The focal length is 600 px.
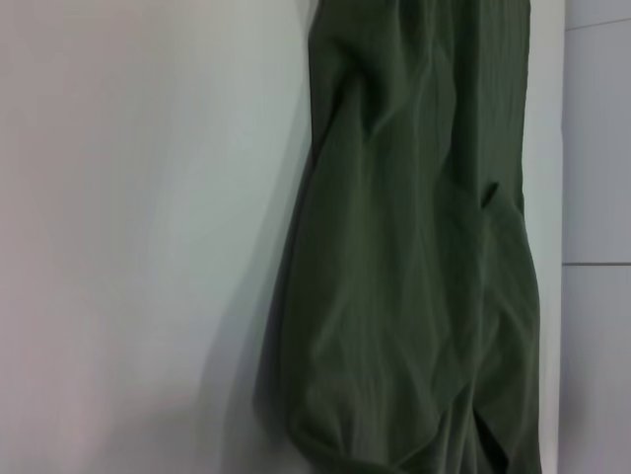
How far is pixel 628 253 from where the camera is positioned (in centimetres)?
87.6

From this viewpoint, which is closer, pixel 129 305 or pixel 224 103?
pixel 129 305

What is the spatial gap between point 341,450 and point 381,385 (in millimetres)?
55

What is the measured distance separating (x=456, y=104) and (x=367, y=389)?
0.683ft

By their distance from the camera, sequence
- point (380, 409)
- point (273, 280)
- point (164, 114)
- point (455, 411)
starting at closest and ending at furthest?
point (164, 114) → point (273, 280) → point (380, 409) → point (455, 411)

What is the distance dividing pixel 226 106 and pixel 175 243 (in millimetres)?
50

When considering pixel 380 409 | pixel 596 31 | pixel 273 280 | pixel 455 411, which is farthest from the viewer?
pixel 596 31

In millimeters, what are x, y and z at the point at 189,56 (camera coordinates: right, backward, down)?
(-35, -177, -54)

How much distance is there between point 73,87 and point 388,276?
17.2 centimetres

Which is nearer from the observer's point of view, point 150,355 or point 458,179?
point 150,355

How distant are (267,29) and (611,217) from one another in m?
0.825

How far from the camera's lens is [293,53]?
23.0 cm

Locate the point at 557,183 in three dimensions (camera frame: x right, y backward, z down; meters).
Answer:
(0.355, -0.867, -0.083)

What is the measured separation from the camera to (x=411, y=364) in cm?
29.2

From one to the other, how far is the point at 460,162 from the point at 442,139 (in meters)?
0.028

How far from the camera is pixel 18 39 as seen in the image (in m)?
0.129

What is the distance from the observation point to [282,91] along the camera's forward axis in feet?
0.728

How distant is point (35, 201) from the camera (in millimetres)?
132

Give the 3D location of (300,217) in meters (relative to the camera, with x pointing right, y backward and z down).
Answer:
(-0.003, -0.225, -0.009)

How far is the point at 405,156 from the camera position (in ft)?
0.890

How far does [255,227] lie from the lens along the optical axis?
205 millimetres

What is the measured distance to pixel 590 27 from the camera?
0.972 m

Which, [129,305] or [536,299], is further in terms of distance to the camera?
[536,299]
